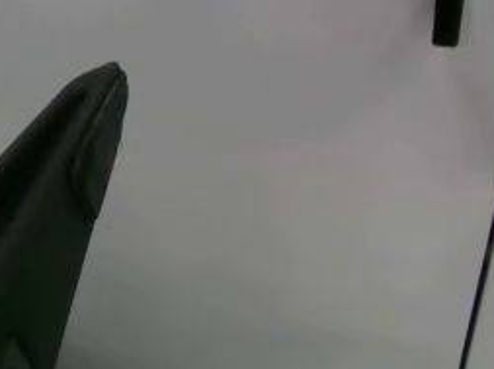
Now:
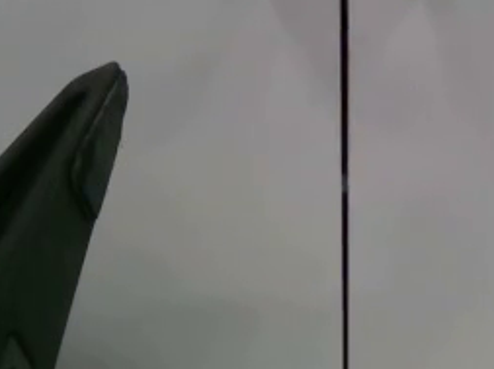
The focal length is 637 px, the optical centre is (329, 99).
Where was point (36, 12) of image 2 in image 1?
[190, 36]
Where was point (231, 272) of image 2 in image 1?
[344, 317]
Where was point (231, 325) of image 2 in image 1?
[333, 366]
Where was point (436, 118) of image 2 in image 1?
out of view
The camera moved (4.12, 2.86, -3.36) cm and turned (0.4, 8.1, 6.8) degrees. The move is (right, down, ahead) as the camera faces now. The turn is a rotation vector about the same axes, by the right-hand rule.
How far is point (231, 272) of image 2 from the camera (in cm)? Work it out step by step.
Match in image 1: (344, 317)
Lens distortion: small
Corrected for the turn = (344, 317) rotated by (-0.4, -8.1, -6.8) degrees = (280, 325)
Shift in y = 325 - 272 = 53 px
Pixels from centre = 325 - 99 = 226 px
Depth = (focal length · move down - pixels from centre · move ahead) / shift = (637 · 2.86 - 226 · (-3.36)) / 53 = (1821.82 - (-759.36)) / 53 = 2581.18 / 53 = 48.7 cm
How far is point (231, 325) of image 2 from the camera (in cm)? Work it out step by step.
Match in image 1: (333, 366)
Lens distortion: small
Corrected for the turn = (333, 366) rotated by (-0.4, -8.1, -6.8) degrees = (275, 376)
Shift in y = 376 - 325 = 51 px
Pixels from centre = 376 - 99 = 277 px
Depth = (focal length · move down - pixels from centre · move ahead) / shift = (637 · 2.86 - 277 · (-3.36)) / 51 = (1821.82 - (-930.72)) / 51 = 2752.54 / 51 = 54.0 cm
